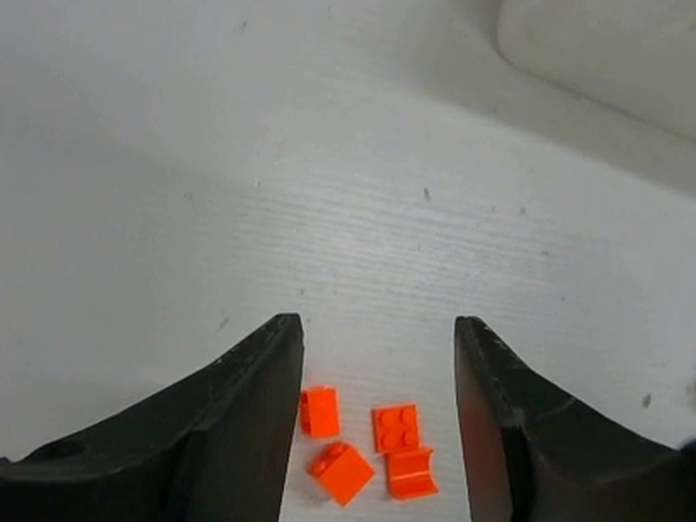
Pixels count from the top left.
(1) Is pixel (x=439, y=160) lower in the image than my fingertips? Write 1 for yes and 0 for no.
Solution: 0.
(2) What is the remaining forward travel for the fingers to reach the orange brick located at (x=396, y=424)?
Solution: About 2.2 centimeters.
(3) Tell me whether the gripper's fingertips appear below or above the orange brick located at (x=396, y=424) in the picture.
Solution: In the picture, the gripper's fingertips are above the orange brick located at (x=396, y=424).
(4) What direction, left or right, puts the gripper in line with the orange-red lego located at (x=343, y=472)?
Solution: Left, I think.
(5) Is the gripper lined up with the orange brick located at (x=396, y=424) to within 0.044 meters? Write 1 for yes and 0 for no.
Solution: 0
